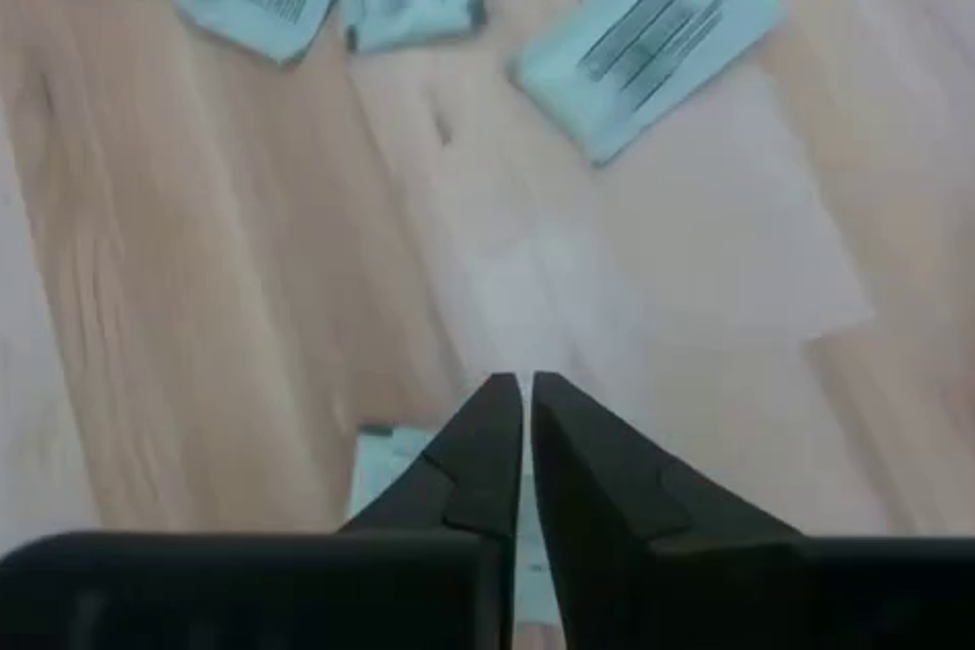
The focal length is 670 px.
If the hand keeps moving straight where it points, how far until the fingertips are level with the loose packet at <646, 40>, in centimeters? Around 8.0 cm to go.
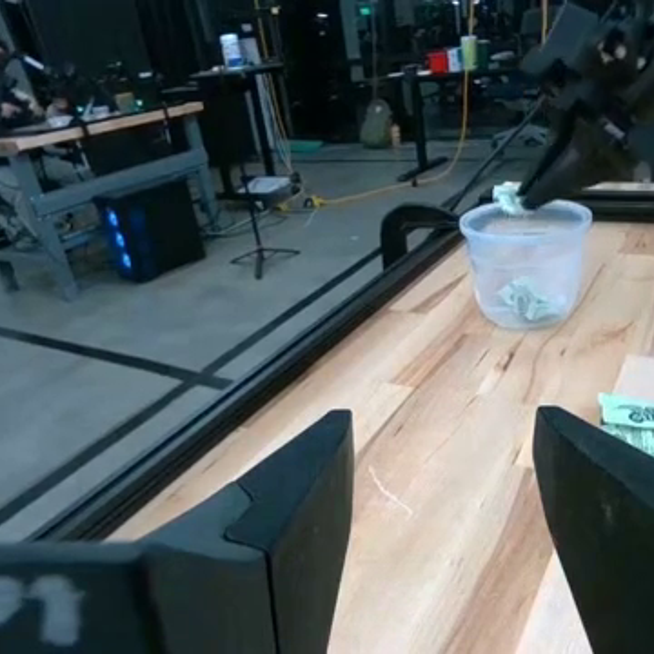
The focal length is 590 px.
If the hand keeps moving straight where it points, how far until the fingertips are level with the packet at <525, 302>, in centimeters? Around 35.5 cm to go.
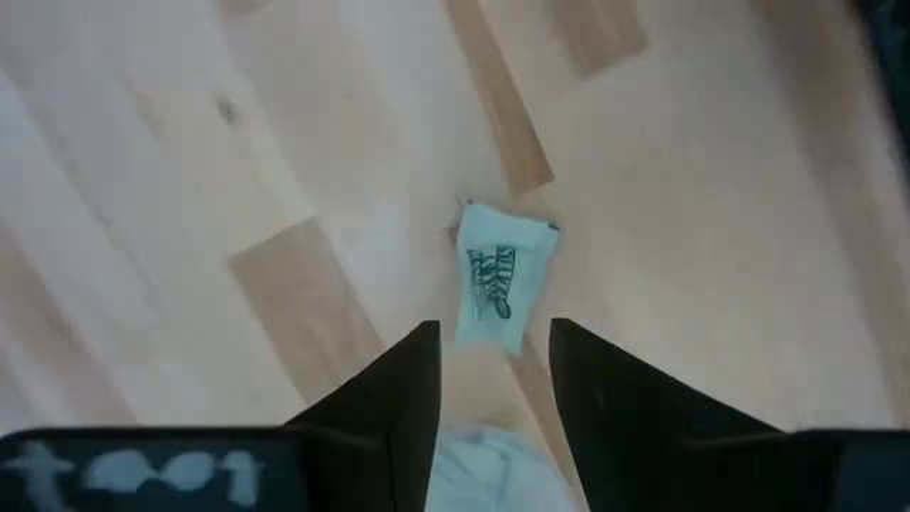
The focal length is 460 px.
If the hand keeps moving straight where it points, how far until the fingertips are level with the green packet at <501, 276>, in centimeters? Around 5.6 cm to go.
